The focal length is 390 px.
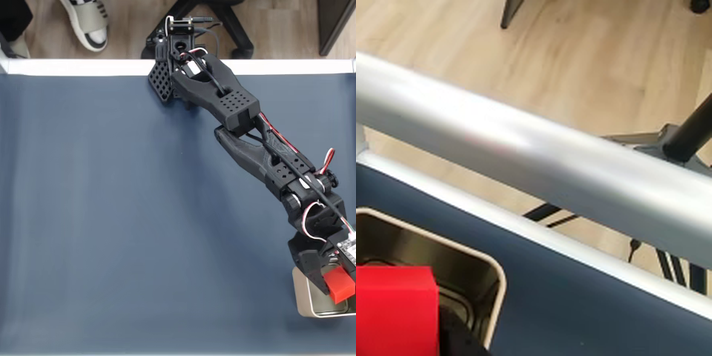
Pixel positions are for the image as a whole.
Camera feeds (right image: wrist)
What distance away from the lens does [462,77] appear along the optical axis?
123.5cm

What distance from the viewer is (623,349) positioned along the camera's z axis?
0.25 m

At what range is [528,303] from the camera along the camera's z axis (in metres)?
0.24

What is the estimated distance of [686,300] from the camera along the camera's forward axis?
0.27m

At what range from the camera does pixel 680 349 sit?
257mm
